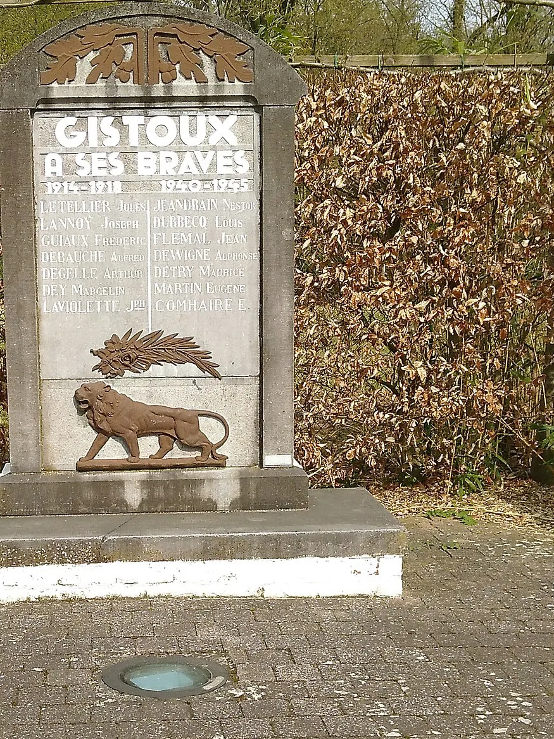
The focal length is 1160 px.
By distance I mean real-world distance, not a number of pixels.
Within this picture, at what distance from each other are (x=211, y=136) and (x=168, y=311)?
94cm

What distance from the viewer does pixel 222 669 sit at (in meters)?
4.81

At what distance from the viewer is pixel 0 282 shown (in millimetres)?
7282

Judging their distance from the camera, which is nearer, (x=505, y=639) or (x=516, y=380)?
(x=505, y=639)

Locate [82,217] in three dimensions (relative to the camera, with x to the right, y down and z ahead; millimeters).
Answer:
(-1029, -797, 6107)

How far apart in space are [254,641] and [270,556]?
2.29 feet

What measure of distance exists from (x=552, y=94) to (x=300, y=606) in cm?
396

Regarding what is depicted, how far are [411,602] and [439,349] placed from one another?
8.12 feet

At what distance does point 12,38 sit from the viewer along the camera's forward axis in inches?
887

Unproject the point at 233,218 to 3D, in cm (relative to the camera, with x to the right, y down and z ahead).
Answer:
(-24, -79, 622)

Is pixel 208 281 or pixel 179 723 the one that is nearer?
pixel 179 723

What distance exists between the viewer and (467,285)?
7.76 metres

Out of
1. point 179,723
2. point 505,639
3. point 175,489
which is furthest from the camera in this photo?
point 175,489

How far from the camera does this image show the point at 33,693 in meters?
4.50

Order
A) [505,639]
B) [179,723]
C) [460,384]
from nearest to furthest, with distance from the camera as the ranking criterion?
[179,723] → [505,639] → [460,384]

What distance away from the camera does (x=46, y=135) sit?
19.9ft

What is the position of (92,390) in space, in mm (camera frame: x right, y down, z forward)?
(-986, 111, 6118)

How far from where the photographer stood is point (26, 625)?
532 cm

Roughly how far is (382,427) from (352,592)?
216 cm

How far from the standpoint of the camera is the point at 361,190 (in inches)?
300

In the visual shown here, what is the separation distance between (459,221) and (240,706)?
13.7ft

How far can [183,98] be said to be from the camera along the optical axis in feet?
20.0
